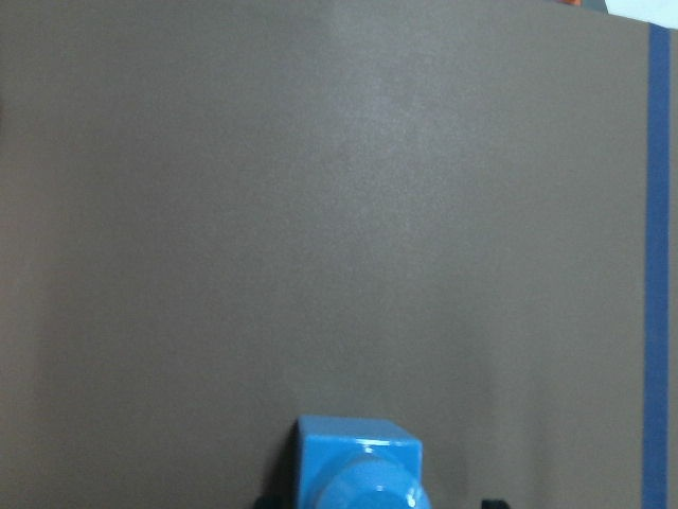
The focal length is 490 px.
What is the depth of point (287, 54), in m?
0.18
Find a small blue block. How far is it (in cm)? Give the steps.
Location: (358, 463)
Endpoints: (299, 462), (421, 462)
Apparent size = 421 − 299 = 122 px
Physical size ≈ 3.3 cm
Depth = focal length × physical size ÷ apparent size = 490 × 3.3 ÷ 122 = 13.3 cm
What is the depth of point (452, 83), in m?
0.19
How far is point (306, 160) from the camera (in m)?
0.18
